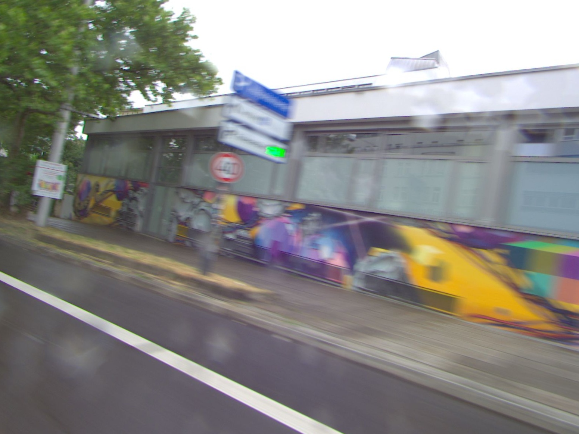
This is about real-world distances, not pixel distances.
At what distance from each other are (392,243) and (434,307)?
6.25 feet

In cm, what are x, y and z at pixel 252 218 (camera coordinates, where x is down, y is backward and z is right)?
(7, -1359, -137)

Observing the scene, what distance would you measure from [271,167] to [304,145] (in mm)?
1638

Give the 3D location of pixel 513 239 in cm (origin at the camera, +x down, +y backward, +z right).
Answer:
(48, -800, 496)

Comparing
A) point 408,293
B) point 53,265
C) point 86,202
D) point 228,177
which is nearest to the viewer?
point 228,177

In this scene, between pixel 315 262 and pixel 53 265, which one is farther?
pixel 315 262

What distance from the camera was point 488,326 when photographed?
8052mm

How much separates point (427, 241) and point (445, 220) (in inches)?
27.2

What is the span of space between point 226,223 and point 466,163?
889cm

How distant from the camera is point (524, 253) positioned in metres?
7.83

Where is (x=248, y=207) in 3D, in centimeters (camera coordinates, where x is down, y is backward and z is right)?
(-33, -1378, -152)

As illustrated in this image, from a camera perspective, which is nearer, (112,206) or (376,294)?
(376,294)

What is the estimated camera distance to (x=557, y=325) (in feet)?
23.7

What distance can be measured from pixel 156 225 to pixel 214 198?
4.90 metres

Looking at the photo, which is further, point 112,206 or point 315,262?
point 112,206

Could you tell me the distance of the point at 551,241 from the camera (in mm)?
7532

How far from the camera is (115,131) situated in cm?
2191

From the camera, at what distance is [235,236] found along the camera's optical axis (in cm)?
1398

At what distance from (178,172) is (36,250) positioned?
35.4 ft

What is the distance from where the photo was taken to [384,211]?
34.2 feet

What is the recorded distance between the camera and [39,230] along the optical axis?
12362 millimetres

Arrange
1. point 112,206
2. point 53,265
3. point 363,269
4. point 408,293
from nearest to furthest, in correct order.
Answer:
point 53,265 → point 408,293 → point 363,269 → point 112,206

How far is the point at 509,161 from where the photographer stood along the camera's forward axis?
8436mm
